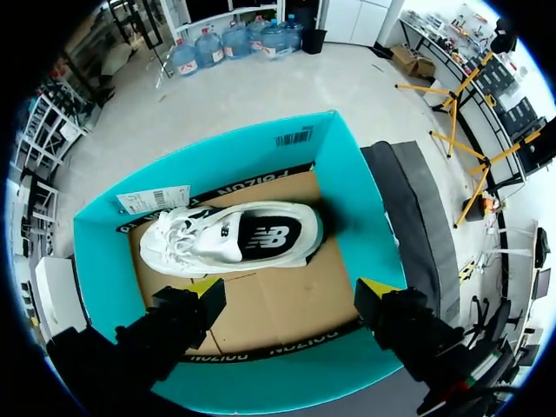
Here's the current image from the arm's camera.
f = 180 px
the teal box near <347, 192> depth value: 0.204 meters
camera depth of the teal-box shoe near <230, 239>: 0.178 meters
depth of the barcode sticker near <294, 138>: 0.194 meters
real distance the barcode sticker near <294, 138> to the point at <309, 248>: 0.121 meters
distance camera to the point at <231, 97>: 1.260 meters
depth at the point at <369, 70>: 1.461 meters
camera-to-point at <427, 142> distance: 1.283 meters
